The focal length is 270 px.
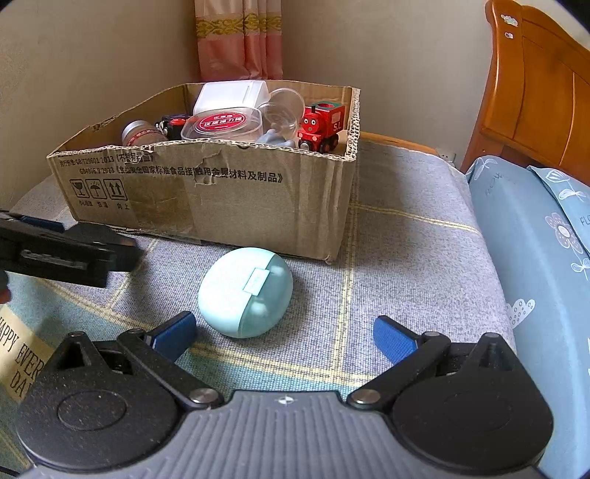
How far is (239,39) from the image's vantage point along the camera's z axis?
0.55 meters

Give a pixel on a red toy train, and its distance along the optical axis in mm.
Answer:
(321, 125), 241 mm

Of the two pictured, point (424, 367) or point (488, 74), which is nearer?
point (424, 367)

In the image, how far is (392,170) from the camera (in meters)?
0.29

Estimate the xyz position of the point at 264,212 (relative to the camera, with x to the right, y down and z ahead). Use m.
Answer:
(-0.012, -0.024, 0.161)

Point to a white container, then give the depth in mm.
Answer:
(232,96), 296 mm

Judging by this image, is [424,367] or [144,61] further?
[144,61]

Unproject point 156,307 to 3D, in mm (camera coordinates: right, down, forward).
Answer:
(-81, 34, 159)

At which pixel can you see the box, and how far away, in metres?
(207,192), 0.159 metres

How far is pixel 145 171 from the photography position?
0.16 m

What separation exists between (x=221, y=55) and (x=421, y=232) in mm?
699

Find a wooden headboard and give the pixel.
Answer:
(534,92)

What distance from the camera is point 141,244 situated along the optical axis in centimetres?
19.6

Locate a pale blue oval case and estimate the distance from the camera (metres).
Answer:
(246, 292), 0.142 metres

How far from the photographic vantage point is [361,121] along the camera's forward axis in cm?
92.9

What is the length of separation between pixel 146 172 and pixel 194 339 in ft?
0.36

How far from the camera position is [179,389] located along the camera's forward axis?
58mm

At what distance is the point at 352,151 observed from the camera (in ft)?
0.45

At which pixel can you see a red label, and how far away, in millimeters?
(221,123), 220 millimeters

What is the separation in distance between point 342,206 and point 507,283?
0.55 meters

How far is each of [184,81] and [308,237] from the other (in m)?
0.74

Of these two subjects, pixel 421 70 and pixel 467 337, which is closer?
pixel 467 337

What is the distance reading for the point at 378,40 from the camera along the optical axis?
2.282 ft
